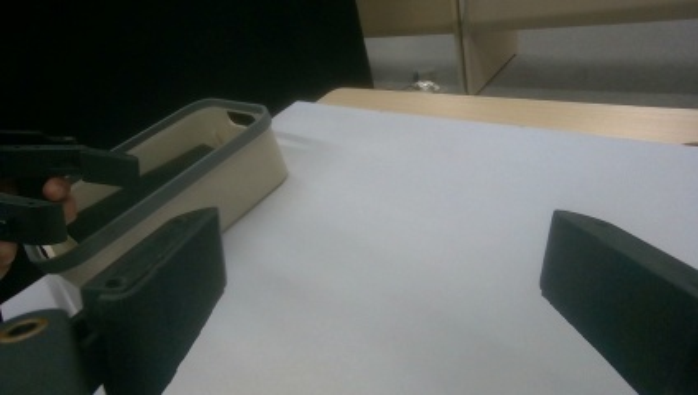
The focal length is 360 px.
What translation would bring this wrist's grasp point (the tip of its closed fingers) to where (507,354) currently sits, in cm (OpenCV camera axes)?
(9.1, 9.2, 11.1)

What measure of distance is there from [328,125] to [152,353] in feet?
1.632

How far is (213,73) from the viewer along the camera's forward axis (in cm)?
119.7

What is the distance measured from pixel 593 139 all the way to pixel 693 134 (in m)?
0.091

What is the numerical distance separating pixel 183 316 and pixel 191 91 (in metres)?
1.269

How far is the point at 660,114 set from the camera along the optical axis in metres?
0.384

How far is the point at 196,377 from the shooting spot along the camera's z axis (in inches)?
10.72

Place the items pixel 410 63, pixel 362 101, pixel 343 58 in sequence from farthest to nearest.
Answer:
pixel 410 63 > pixel 343 58 > pixel 362 101

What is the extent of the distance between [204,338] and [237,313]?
0.032 metres

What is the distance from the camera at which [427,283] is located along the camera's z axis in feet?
0.917

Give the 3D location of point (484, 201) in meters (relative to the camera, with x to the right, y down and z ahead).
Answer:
(0.126, 0.004, 0.330)

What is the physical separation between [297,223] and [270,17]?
1.091m

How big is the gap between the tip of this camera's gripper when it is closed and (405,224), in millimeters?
229

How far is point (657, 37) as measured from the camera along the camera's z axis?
179.0 cm

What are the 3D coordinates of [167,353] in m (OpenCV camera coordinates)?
(-0.034, 0.029, 0.066)

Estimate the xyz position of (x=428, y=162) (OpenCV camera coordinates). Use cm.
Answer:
(9.0, -4.0, 40.1)

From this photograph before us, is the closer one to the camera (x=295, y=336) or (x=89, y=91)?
(x=295, y=336)

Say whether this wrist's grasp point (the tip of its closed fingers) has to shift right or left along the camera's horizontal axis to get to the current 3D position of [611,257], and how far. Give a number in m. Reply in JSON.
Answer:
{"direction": "right", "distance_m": 0.045}

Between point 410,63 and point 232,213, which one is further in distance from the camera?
point 410,63

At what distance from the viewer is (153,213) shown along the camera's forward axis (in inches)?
13.24

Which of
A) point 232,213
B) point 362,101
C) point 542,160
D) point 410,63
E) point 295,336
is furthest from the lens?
point 410,63

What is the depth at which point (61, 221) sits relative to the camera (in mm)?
187

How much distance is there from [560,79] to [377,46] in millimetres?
1457

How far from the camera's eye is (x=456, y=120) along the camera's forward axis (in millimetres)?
451

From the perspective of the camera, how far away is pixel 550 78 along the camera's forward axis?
5.837 ft

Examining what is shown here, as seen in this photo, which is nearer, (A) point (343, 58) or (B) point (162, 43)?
(B) point (162, 43)

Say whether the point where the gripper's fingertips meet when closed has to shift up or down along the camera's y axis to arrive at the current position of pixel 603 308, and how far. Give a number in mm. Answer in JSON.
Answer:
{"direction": "down", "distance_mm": 17}
